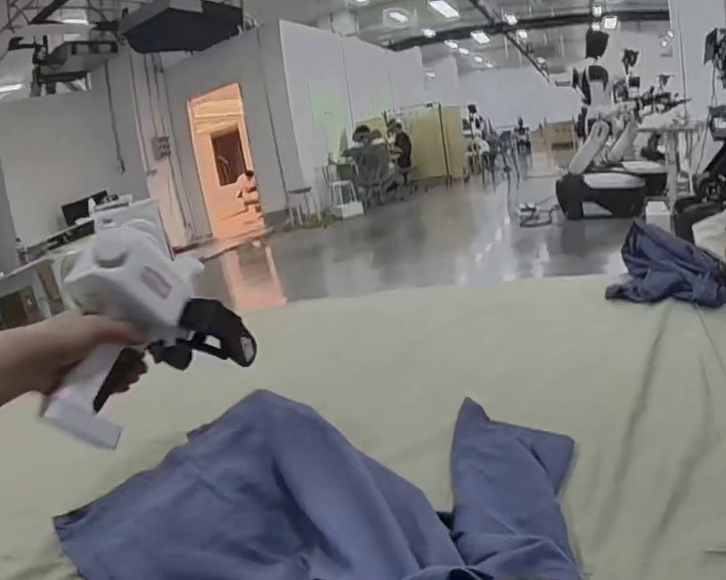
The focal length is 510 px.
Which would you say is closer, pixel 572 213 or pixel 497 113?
pixel 572 213

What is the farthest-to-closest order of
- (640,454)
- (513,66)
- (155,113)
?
(155,113)
(513,66)
(640,454)

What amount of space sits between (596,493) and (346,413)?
13.22 inches

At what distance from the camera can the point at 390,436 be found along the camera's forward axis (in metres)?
0.55

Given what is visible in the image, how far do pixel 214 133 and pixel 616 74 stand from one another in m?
5.99

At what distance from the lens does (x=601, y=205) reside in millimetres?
3713

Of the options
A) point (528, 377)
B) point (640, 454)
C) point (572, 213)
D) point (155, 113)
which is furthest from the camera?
point (155, 113)

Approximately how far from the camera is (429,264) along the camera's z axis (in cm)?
359.9

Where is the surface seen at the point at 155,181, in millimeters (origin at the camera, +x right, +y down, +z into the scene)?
(-3340, -1748, 7829)

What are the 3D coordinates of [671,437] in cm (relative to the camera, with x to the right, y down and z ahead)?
(28.9, 13.8, 40.5)

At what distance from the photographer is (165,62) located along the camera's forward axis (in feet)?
25.62

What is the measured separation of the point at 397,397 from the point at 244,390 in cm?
27.7

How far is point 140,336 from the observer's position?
491 millimetres

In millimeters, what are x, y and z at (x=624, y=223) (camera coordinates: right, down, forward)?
(1925, -558, 3496)

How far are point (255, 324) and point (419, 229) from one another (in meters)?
3.90

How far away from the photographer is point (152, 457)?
25.43 inches

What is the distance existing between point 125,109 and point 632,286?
334.03 inches

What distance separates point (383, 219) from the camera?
19.605 ft

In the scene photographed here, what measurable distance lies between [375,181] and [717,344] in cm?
673.5

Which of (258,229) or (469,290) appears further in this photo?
(258,229)

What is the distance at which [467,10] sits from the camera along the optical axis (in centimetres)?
722.2

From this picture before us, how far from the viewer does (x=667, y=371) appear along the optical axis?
0.52 metres

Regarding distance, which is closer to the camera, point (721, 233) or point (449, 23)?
point (721, 233)
